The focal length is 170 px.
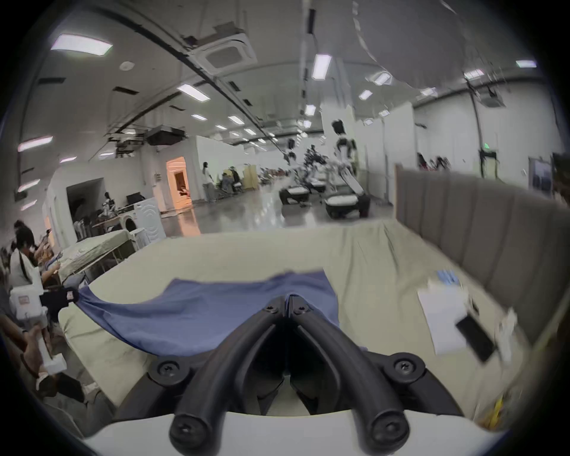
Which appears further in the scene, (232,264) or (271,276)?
(232,264)

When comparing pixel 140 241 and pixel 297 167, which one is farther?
pixel 297 167

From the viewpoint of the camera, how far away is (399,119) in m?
1.936

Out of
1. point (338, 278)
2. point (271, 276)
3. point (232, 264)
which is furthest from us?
point (232, 264)

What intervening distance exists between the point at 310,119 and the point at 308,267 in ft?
30.029

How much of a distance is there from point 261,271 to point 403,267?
0.529m

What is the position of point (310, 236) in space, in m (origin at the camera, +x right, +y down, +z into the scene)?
(0.138, 0.042, 0.901)

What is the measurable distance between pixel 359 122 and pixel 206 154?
21.959 ft

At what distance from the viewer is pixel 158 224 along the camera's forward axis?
2.599 metres

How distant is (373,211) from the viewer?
8.995 ft

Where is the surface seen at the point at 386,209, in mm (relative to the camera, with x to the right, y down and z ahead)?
(1836, -343, 2710)

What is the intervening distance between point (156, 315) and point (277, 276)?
432 mm

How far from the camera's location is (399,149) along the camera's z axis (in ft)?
7.268

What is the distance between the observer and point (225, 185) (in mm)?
6966

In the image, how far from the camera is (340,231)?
0.910 metres

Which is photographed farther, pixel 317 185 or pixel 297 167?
pixel 317 185

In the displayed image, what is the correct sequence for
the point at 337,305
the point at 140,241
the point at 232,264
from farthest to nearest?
1. the point at 140,241
2. the point at 232,264
3. the point at 337,305

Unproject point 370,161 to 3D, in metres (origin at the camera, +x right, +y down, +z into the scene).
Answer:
(2.053, -1.623, 3.546)

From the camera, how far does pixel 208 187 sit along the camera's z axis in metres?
7.008

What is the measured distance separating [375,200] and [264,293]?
358.0cm

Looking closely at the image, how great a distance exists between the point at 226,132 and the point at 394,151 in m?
8.124

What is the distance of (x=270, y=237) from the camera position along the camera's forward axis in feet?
3.169

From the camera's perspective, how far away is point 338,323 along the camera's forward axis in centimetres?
35.0
